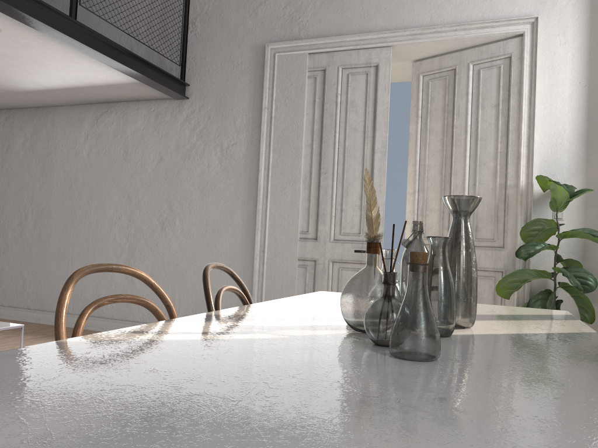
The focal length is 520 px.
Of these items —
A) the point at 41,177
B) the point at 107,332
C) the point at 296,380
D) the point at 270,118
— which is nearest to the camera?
the point at 296,380

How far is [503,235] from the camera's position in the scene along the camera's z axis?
4.23 meters

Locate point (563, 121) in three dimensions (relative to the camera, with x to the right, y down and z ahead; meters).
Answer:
(2.07, -0.84, 4.05)

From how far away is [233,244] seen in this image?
5009 millimetres

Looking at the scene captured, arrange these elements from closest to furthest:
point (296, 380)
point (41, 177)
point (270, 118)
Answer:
point (296, 380) → point (270, 118) → point (41, 177)

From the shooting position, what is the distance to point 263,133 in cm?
493

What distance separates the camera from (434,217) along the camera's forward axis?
15.3 ft

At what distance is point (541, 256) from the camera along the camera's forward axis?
4.05 m

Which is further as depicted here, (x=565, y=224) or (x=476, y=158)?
(x=476, y=158)

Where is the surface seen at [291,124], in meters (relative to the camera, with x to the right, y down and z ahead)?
(-0.07, -0.98, 4.86)

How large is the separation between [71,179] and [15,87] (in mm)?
1084

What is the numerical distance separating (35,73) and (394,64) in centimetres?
336

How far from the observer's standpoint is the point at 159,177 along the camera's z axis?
5.36 m

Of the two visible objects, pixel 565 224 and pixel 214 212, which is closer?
pixel 565 224

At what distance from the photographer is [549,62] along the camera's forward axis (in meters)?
4.11

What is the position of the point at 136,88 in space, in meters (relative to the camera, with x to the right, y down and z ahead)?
(-1.58, -1.36, 5.04)

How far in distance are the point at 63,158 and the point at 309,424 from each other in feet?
19.5

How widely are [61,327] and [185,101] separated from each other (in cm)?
443

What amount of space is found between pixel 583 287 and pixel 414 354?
9.68 ft

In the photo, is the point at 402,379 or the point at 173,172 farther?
the point at 173,172

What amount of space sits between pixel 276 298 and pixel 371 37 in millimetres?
2514

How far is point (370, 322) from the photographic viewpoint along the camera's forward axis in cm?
113

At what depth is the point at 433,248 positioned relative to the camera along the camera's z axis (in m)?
1.34
